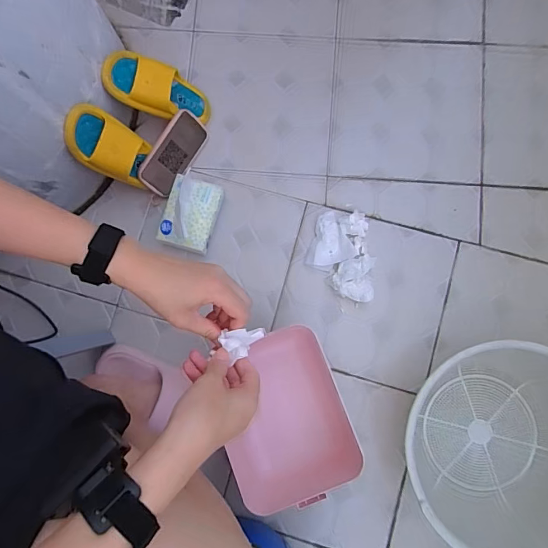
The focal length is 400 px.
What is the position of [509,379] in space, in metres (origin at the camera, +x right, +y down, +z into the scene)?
(0.430, 0.193, 0.734)

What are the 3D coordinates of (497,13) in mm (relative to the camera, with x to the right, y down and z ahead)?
(480, -558, 860)

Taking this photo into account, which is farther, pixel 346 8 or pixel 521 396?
pixel 346 8

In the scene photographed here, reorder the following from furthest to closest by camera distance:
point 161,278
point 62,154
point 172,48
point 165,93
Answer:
point 172,48 > point 165,93 > point 62,154 > point 161,278

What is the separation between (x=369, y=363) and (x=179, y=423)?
0.504 metres

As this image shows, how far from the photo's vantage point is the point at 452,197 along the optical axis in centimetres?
79.3

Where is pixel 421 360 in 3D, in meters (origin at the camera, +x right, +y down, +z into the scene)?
(0.276, 0.162, 0.750)

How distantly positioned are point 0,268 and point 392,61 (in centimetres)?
88.5

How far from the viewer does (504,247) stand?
0.774 m

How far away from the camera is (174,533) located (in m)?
0.356

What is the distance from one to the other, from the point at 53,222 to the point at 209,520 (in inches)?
12.34

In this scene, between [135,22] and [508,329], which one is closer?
[508,329]

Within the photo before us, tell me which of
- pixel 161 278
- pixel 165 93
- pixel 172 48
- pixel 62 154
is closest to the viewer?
pixel 161 278

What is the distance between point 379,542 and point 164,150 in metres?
0.813

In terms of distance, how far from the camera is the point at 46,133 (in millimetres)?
606

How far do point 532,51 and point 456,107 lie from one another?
0.212m

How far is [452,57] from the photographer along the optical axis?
83.9cm

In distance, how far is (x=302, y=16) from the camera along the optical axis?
33.71 inches

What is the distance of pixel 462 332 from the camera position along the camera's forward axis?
759mm

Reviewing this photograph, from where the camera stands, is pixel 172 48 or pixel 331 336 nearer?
pixel 331 336

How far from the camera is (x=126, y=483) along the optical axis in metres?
0.281

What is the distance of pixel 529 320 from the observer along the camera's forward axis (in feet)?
2.449

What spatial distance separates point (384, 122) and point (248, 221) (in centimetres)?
34.4
